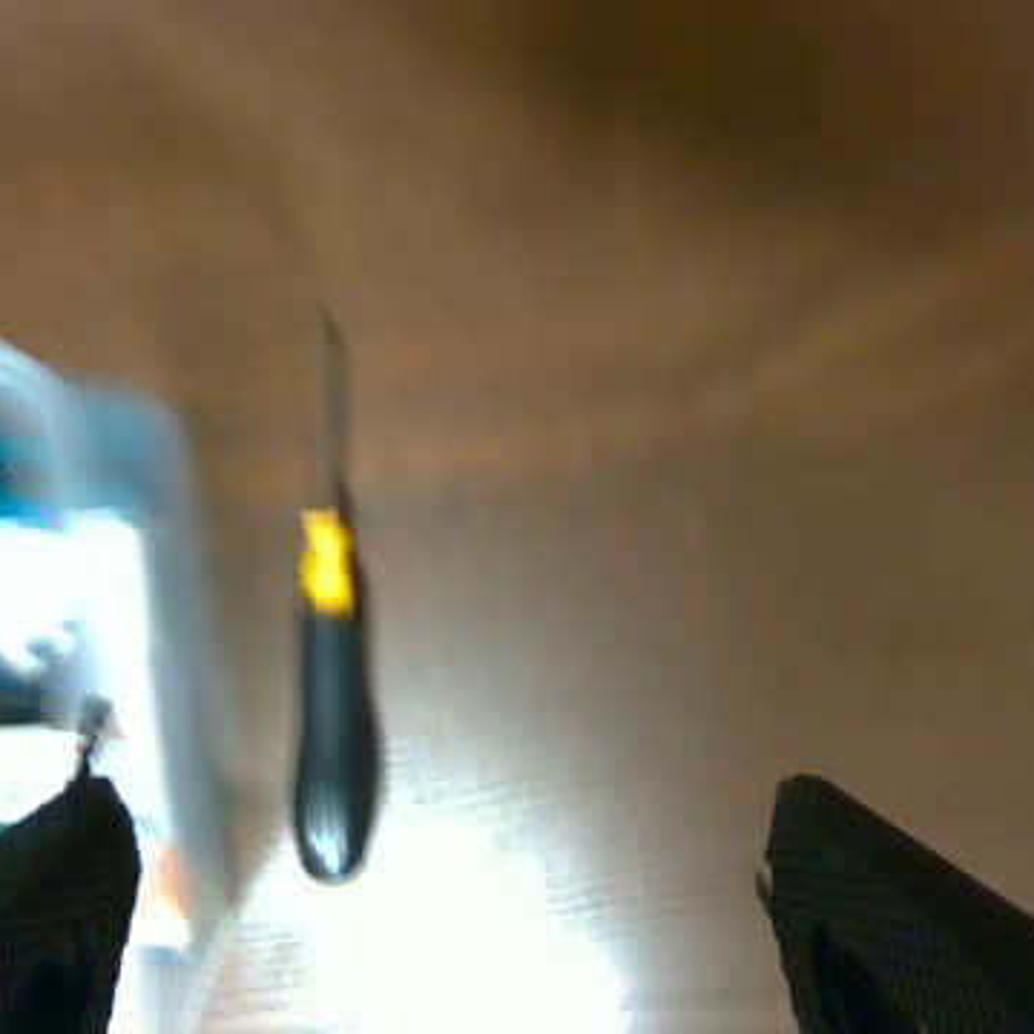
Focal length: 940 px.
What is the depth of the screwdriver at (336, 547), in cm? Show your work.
Real span ≈ 15.4 cm
Endpoints: (336, 323), (336, 883)
Apparent span = 883 - 323 = 560 px
Depth = focal length × real span / apparent span = 940 × 15.4 / 560 = 25.9 cm
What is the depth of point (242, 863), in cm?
27.3
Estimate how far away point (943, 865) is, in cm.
7.2
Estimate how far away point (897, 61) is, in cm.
23.9
